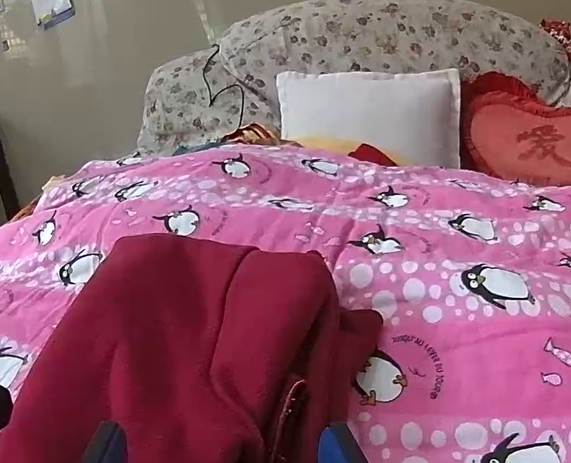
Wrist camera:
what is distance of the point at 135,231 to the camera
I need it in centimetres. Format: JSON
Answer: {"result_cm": 39.8}
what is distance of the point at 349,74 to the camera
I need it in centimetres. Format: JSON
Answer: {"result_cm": 92.3}
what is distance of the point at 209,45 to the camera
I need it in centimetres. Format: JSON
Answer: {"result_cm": 127.1}
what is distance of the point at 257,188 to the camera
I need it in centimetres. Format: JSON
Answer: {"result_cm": 48.9}
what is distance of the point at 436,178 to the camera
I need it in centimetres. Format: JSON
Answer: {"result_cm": 56.4}
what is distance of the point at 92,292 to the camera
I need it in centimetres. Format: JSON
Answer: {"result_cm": 26.1}
